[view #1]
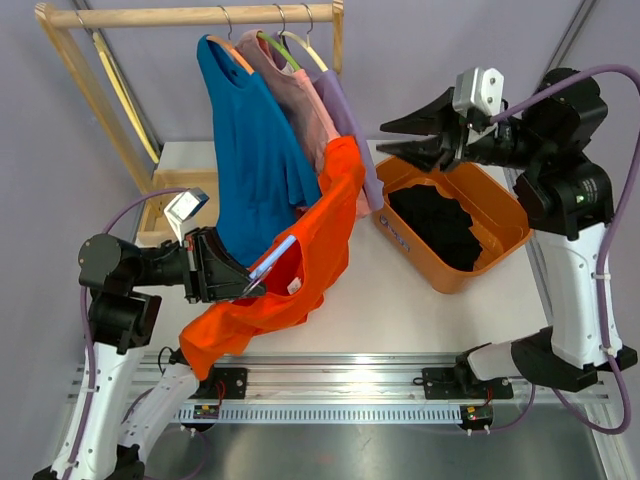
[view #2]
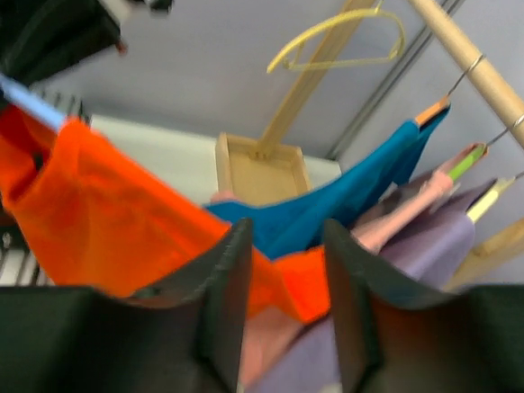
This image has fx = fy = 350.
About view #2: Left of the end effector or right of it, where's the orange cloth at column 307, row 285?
Right.
